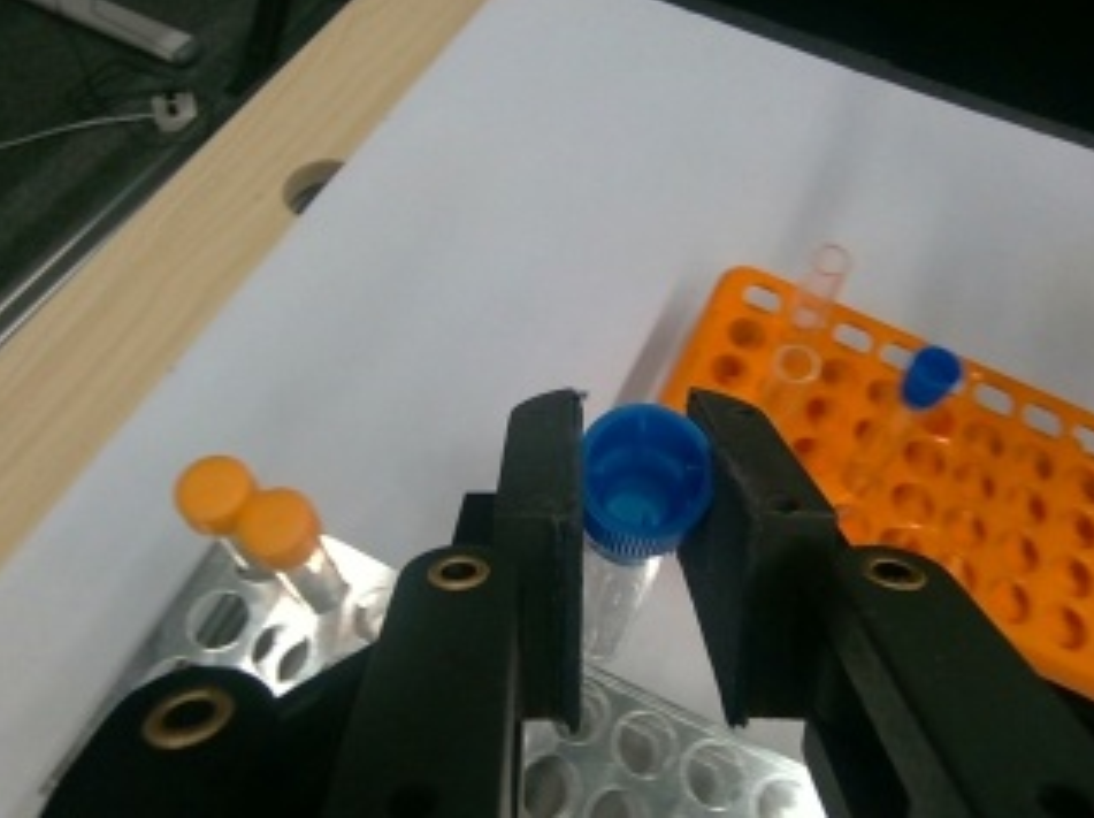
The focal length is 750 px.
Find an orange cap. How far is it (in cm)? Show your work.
Position in the image: (215, 484)
Opposite edges: (193, 527), (229, 460)
Apparent size = sqrt((229 - 193)**2 + (527 - 460)**2) = 76 px
True size ~ 2.0 cm
Distance = focal length * true size / apparent size = 750 * 2.0 / 76 = 19.7 cm
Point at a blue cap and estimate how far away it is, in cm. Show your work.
Position in the image: (647, 446)
Opposite edges: (648, 405), (648, 557)
Apparent size = 557 - 405 = 152 px
True size ~ 1.8 cm
Distance = focal length * true size / apparent size = 750 * 1.8 / 152 = 8.9 cm
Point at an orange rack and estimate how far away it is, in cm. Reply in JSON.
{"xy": [1071, 515], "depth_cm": 31.4}
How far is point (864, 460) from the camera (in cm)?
31.4
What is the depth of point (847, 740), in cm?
6.7
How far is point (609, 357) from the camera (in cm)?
38.6
